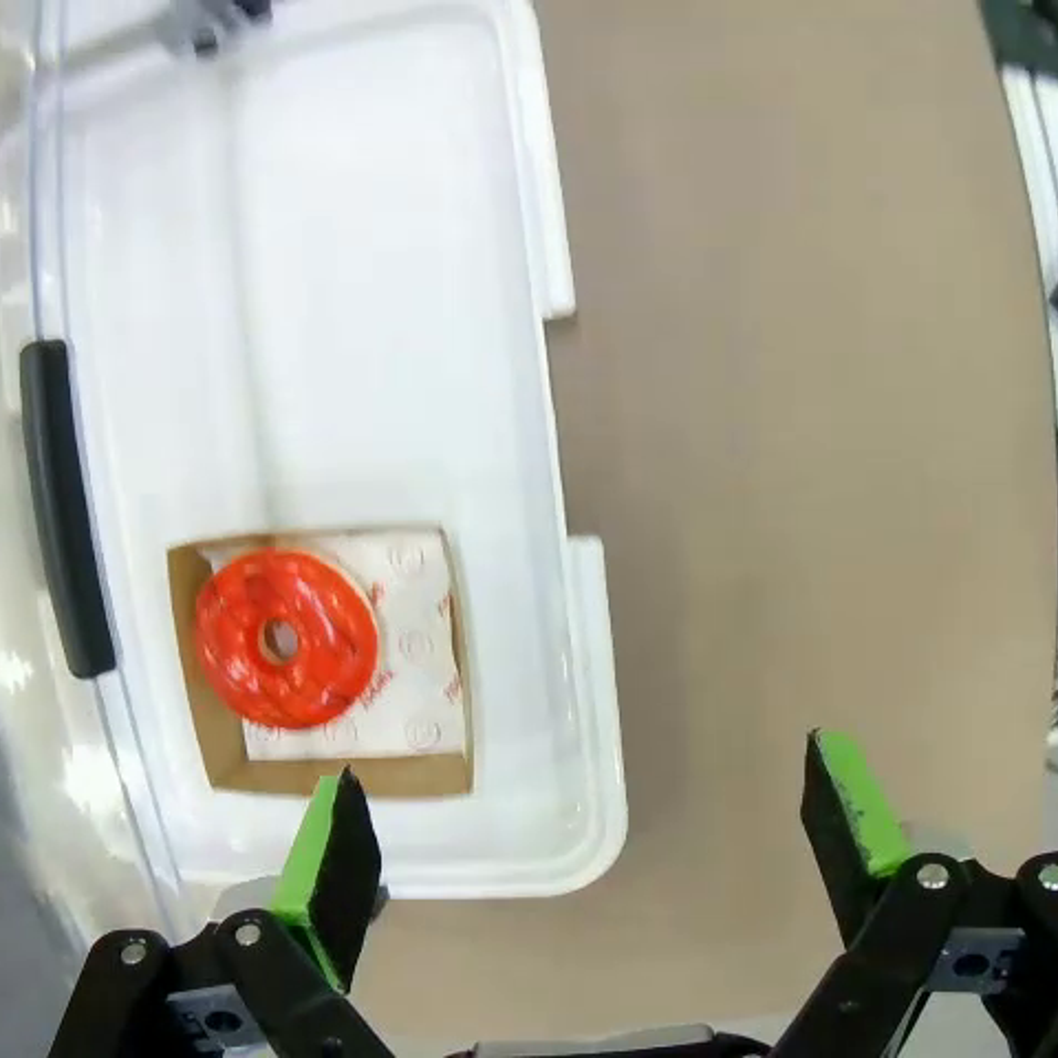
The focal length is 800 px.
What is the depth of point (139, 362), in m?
0.382
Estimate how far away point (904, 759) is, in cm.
38.1
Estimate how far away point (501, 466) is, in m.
0.370
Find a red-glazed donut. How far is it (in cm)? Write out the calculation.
Position in the image: (272, 585)
Opposite edges: (217, 571), (350, 703)
Size in the image = √((350 - 217)² + (703 - 571)²) = 187 px
Real size ≈ 9.0 cm
Depth = focal length · real size / size in the image = 800 · 9.0 / 187 = 38.5 cm
